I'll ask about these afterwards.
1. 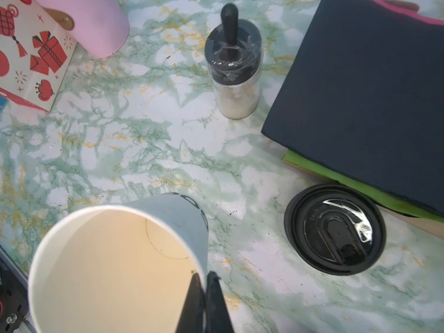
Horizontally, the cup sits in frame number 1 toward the left.
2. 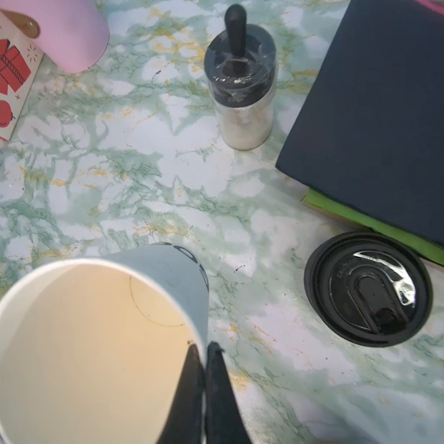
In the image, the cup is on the left.
